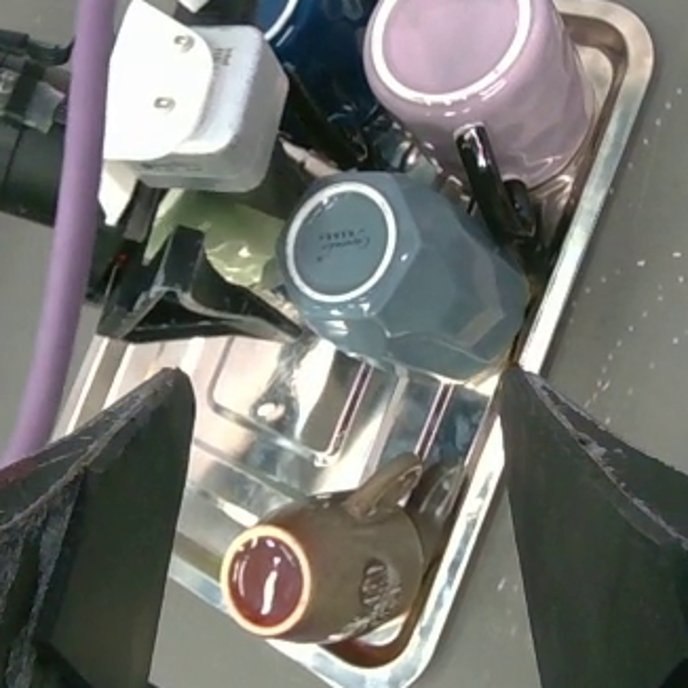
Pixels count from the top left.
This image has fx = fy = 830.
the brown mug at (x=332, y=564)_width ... 6.1 cm.
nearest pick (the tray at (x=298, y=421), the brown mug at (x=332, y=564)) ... The brown mug.
